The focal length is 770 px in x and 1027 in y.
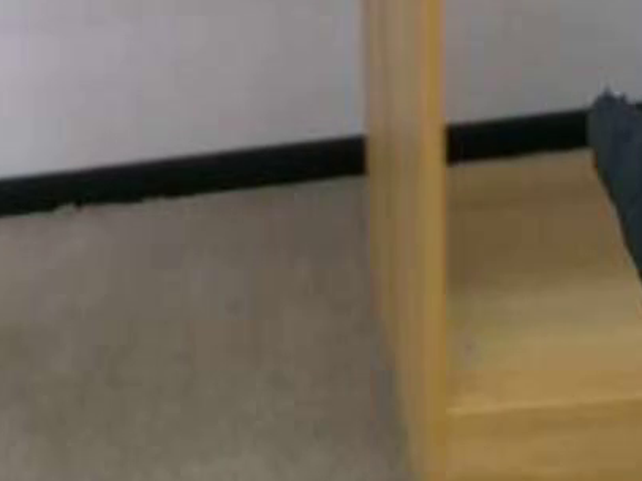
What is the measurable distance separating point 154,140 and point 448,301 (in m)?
0.581

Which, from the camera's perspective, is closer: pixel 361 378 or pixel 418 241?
pixel 418 241

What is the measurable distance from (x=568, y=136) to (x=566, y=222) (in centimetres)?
37.9

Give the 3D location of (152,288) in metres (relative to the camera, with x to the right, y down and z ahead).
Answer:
(-0.222, 0.046, 1.005)

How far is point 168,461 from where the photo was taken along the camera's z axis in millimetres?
761

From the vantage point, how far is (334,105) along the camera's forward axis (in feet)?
3.892

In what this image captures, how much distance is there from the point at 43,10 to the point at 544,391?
32.25 inches

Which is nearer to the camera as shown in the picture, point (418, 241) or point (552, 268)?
point (418, 241)

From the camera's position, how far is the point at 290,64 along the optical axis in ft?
3.808

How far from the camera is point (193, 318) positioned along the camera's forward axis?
94.8 cm

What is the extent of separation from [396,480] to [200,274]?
0.393 m

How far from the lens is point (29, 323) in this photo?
0.960 m

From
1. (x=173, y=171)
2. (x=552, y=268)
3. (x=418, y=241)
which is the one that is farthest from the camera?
(x=173, y=171)

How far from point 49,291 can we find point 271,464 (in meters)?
0.421

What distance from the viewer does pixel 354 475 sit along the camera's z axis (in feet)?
2.422

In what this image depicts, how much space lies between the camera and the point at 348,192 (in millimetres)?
1186

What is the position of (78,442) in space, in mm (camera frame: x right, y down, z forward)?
(-250, 154, 785)

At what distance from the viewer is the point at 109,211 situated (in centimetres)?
119.6

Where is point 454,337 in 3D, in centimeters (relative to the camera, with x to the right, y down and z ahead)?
(11.6, 6.2, 72.1)

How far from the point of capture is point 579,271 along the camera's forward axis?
0.795 meters

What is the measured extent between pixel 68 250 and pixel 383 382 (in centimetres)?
51.4

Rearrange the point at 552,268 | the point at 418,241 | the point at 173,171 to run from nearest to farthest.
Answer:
the point at 418,241, the point at 552,268, the point at 173,171
